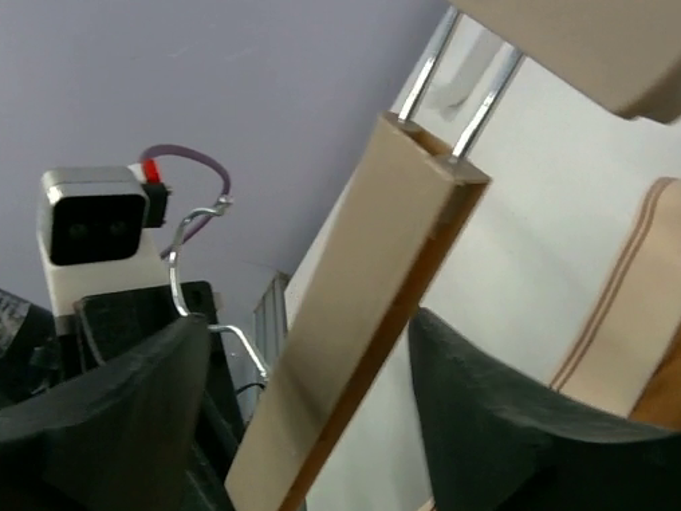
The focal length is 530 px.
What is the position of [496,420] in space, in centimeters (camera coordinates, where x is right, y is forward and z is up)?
(2.2, 7.5, -2.3)

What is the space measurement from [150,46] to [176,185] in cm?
15.3

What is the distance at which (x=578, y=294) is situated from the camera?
0.241 metres

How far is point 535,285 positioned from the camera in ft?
0.879

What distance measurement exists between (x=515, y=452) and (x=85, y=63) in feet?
1.872

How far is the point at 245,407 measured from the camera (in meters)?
0.584

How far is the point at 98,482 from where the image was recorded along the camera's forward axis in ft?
0.253

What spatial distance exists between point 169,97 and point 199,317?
1.534 ft

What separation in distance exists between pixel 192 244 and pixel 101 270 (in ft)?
1.322

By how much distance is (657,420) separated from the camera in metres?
0.189

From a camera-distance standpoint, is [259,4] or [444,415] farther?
[259,4]

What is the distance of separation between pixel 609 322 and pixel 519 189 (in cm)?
10.9

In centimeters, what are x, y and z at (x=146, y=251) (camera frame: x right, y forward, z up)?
(-9.8, 26.6, 0.2)

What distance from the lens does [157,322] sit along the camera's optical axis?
240mm

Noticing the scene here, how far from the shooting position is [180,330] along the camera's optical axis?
12.5 cm

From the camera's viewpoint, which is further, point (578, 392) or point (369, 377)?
point (578, 392)

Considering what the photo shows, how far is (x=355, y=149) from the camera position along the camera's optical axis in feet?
1.986

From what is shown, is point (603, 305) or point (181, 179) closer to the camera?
point (603, 305)

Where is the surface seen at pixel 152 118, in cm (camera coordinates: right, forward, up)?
(-20.0, 55.6, 14.6)

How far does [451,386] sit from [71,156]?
57.4 centimetres

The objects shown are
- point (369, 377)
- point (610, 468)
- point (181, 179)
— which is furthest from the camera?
point (181, 179)

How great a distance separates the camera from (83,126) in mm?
550

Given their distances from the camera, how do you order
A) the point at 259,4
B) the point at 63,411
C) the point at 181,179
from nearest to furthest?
the point at 63,411 → the point at 259,4 → the point at 181,179
